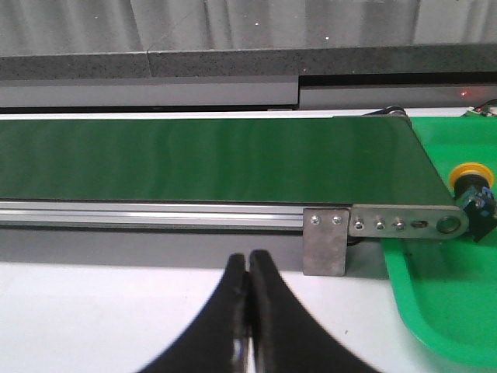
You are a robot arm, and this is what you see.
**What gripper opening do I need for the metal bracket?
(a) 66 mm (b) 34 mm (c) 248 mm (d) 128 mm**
(b)

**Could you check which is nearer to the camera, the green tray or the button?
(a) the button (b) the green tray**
(b)

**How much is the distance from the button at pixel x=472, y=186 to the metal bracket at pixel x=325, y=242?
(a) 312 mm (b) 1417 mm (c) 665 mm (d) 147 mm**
(d)

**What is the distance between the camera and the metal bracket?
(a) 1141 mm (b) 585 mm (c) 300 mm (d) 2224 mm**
(c)

